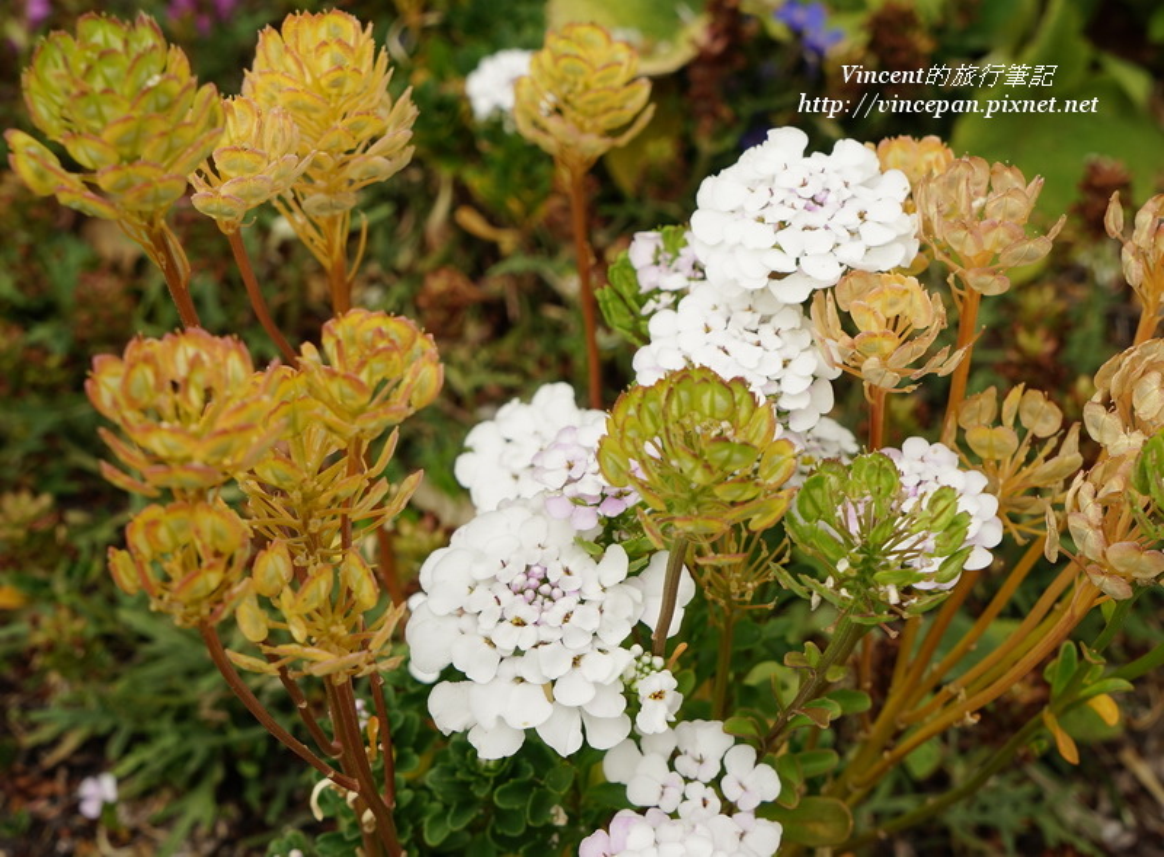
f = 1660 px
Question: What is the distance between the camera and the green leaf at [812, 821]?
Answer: approx. 30.0 centimeters

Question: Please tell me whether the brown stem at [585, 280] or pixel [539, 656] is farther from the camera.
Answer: the brown stem at [585, 280]

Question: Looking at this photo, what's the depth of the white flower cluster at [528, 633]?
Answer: approx. 26.2 centimeters

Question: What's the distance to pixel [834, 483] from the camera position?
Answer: approx. 25.7 centimeters

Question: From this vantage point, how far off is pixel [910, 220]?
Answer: approx. 27.9 centimeters

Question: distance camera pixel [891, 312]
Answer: approx. 26.6 centimeters

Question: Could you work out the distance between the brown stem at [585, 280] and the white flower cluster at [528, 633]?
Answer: approx. 10.6 centimeters

